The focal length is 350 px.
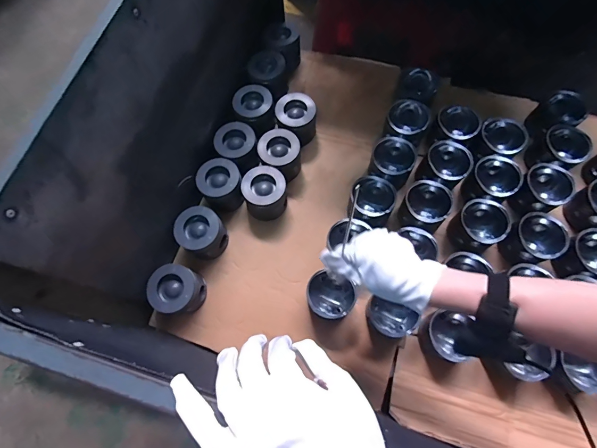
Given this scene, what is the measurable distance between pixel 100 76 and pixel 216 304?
42.9 cm

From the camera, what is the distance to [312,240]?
2.308 ft

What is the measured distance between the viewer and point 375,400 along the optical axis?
599 millimetres

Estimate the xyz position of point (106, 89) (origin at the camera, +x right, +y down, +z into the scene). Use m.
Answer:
(-0.227, -0.159, 0.417)

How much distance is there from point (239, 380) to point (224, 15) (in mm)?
615

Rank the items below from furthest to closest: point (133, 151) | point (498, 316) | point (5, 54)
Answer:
point (5, 54) → point (133, 151) → point (498, 316)

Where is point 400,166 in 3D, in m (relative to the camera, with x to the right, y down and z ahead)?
(0.204, -0.115, 0.705)

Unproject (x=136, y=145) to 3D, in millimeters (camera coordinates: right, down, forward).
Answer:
(-228, -111, 498)

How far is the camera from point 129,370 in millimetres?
279

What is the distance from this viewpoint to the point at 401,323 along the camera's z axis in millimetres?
600

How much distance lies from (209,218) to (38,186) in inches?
12.04

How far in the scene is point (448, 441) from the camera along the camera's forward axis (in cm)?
49.2

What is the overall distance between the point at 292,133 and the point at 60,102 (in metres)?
0.414

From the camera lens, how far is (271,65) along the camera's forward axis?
775 mm

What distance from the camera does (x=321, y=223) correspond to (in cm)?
71.4

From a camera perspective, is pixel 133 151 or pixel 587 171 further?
pixel 587 171

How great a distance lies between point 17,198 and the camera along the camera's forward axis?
0.351 m

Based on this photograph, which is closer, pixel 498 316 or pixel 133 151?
pixel 498 316

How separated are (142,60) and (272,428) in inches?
17.95

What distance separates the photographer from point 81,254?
18.22 inches

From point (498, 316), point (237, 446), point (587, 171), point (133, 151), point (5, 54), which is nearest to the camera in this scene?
point (237, 446)

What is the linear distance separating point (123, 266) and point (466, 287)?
0.492 metres

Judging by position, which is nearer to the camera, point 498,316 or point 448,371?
point 498,316
